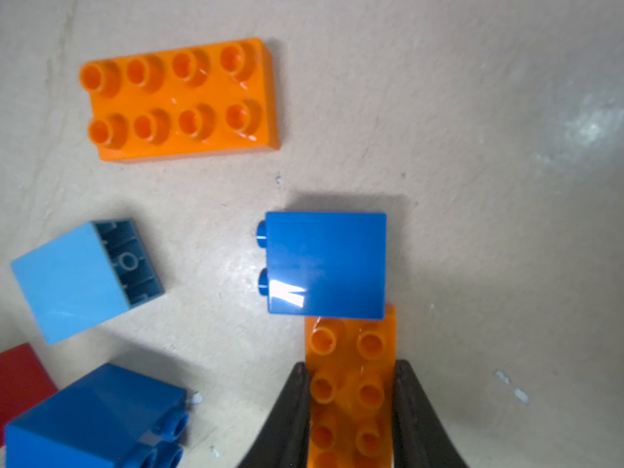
If the box drawn around the long orange brick @ x=349, y=389 is expanded until it covers the light blue brick @ x=73, y=279 too, which vertical edge of the box stays where it was, the right or left one? Format: JSON
=> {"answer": "right"}
Should I tell a person facing the camera to turn to their right from the light blue brick @ x=73, y=279 to find the long orange brick @ x=349, y=389? Format: JSON
=> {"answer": "no"}
